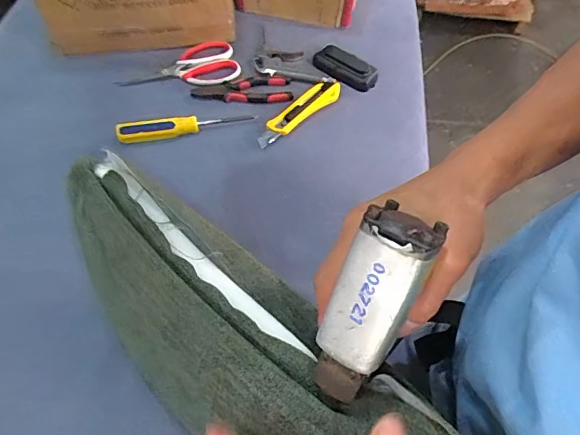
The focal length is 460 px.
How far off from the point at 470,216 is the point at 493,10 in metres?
2.053

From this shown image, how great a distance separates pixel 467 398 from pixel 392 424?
11.2cm

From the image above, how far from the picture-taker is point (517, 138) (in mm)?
301

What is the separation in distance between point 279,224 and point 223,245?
0.251 m

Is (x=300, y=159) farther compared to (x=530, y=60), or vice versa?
(x=530, y=60)

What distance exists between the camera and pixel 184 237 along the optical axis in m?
0.353

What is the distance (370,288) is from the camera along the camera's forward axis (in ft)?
0.815

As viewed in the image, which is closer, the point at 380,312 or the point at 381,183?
the point at 380,312

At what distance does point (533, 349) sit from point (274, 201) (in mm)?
399

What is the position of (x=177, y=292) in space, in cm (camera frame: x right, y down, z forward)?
(-8.1, 5.4, 33.3)

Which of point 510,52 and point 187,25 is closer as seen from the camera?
point 187,25

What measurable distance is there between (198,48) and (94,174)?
0.474m

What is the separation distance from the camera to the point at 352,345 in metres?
0.259

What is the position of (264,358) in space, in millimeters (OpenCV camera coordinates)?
(-17, 94, 307)

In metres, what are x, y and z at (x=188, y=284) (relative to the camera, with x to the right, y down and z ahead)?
(-0.074, 0.048, 0.335)

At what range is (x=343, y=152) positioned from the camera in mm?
678

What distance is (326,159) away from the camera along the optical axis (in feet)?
2.191

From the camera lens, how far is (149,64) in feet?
2.624

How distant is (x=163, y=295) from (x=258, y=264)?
0.245ft

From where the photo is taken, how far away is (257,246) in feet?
1.915

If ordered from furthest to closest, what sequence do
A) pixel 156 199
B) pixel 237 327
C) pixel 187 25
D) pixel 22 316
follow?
pixel 187 25
pixel 22 316
pixel 156 199
pixel 237 327

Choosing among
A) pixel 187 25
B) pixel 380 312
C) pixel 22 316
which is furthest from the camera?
pixel 187 25

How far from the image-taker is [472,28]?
1.976 m
